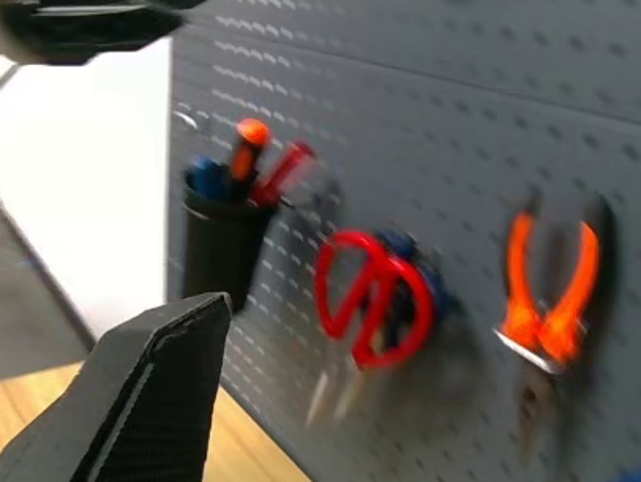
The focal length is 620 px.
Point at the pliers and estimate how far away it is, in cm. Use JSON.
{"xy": [545, 340], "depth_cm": 32.5}
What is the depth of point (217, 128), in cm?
67.2
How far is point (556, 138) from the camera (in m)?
0.355
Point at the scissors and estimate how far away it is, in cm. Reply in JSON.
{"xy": [387, 277], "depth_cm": 40.8}
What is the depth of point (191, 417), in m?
0.084
